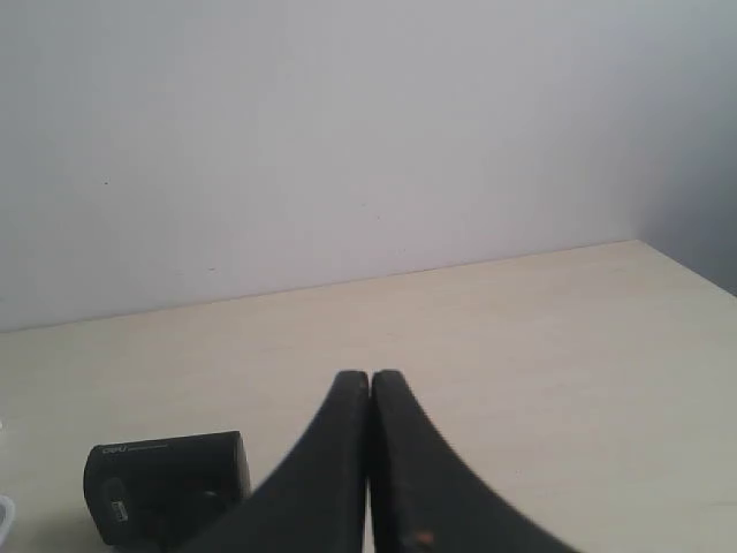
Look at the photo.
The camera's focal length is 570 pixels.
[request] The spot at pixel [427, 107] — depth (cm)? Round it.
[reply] 62
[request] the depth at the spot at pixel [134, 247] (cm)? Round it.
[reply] 65
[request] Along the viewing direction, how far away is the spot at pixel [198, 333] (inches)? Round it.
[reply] 24
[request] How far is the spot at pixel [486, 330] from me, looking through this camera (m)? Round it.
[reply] 0.57
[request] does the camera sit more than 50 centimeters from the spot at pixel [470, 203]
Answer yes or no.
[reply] Yes.
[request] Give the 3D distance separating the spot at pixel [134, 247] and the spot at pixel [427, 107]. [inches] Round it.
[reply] 14
